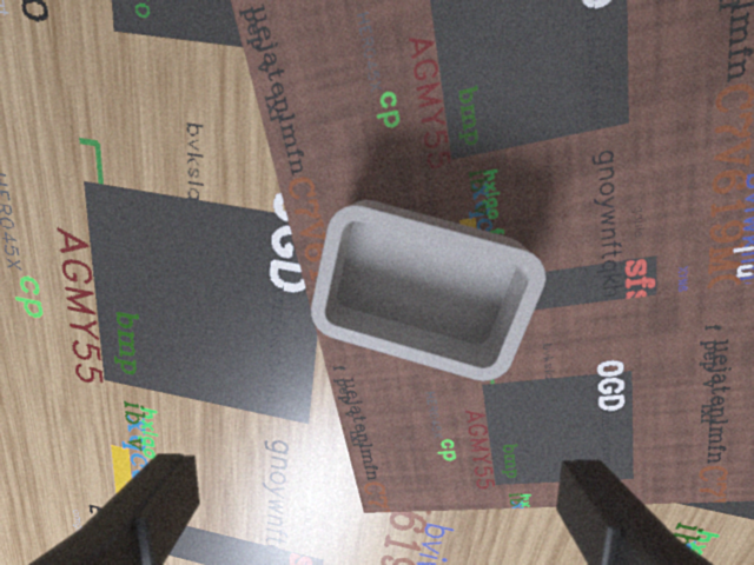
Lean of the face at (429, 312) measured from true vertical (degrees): 90
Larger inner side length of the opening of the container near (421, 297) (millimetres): 69
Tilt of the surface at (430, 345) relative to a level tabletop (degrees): 90
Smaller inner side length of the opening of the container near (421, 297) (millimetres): 43
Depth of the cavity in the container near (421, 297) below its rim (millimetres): 21
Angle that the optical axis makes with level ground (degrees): 71
